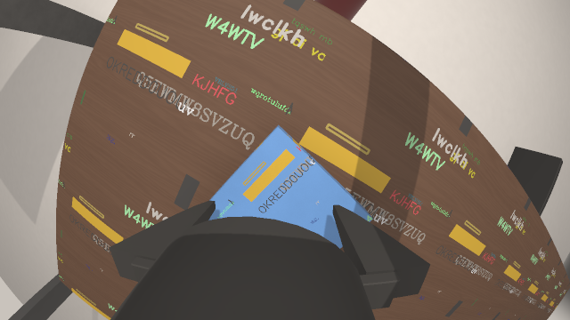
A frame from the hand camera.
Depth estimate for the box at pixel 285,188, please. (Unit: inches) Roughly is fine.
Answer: Estimated at 7 in.
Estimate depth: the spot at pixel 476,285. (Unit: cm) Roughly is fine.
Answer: 23 cm or so.
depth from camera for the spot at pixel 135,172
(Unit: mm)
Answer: About 190 mm from the camera.
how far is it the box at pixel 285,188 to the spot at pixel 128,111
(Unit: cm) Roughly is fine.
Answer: Approximately 16 cm.
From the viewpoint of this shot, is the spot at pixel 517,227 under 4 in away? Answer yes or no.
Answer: no
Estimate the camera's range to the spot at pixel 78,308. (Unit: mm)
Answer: Roughly 1374 mm from the viewpoint.
